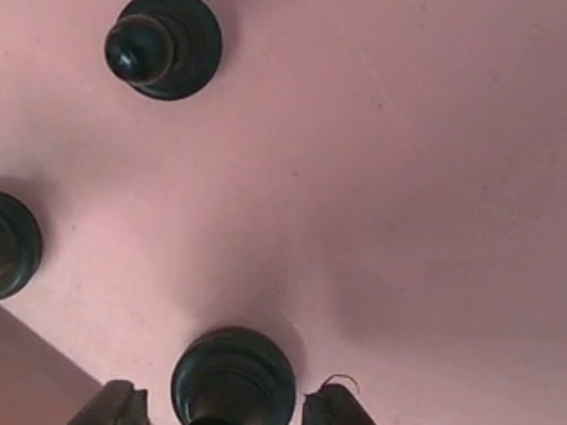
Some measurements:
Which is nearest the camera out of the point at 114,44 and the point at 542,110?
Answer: the point at 114,44
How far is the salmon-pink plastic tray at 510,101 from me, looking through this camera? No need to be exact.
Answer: 10 cm
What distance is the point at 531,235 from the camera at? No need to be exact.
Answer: 10 cm
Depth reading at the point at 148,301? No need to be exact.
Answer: 11 cm
